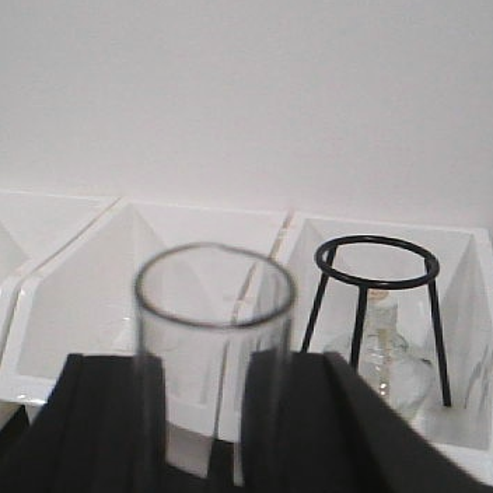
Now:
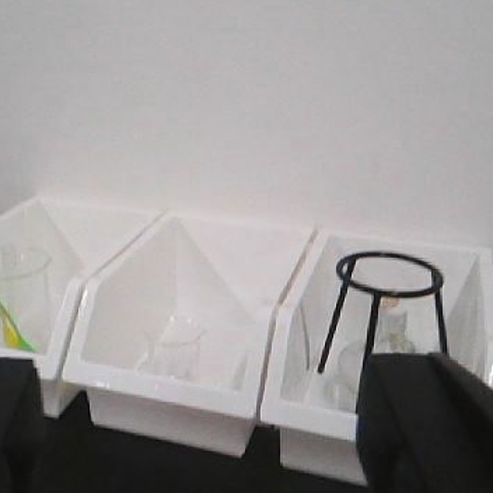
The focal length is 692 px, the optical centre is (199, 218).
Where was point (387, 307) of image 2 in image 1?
[375, 299]
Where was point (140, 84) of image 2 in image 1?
[85, 51]
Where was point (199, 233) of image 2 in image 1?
[158, 220]
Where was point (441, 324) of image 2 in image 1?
[436, 315]
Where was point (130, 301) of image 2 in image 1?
[79, 301]
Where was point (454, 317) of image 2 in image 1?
[448, 304]
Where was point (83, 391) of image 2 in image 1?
[22, 407]
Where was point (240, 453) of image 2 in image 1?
[204, 473]
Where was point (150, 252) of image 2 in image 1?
[101, 243]
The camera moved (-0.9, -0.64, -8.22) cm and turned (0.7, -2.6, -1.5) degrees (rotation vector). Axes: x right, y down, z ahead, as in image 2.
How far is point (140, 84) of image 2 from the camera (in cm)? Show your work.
Match in image 1: (85, 51)
Lens distortion: small
With the camera's turn undone = (85, 51) rotated by (-0.7, 2.6, 1.5) degrees = (122, 58)
Shift in y = 58 − 84 = -26 px
Pixels from centre = 58 − 218 = -160 px
Depth = (focal length × move down − pixels from centre × move ahead) / shift = (692 × (-0.64) − (-160) × (-8.22)) / (-26) = (-442.88 − 1315.2) / (-26) = -1758.08 / (-26) = 67.6 cm
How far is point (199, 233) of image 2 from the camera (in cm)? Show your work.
Match in image 1: (158, 220)
Lens distortion: small
With the camera's turn undone = (158, 220) rotated by (-0.7, 2.6, 1.5) degrees = (189, 228)
Shift in x = 189 − 199 = -10 px
Pixels from centre = 189 − 199 = -10 px
Depth = (focal length × move right − pixels from centre × move ahead) / shift = (692 × (-0.9) − (-10) × (-8.22)) / (-10) = (-622.8 − 82.2) / (-10) = -705 / (-10) = 70.5 cm
